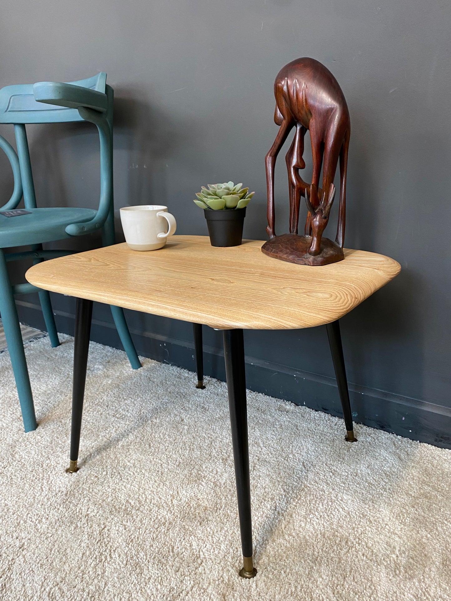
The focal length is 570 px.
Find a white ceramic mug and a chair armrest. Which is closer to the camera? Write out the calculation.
White ceramic mug: pixel (147, 226), depth ≈ 96.7 cm
Chair armrest: pixel (104, 174), depth ≈ 119.9 cm
Compare the depths: 96.7 < 119.9
Answer: white ceramic mug
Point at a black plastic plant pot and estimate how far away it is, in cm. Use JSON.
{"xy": [225, 226], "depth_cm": 98.3}
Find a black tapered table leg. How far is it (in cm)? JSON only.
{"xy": [239, 441], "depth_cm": 75.9}
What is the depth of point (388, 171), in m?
1.00
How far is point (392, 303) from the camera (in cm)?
105.1
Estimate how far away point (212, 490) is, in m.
0.94
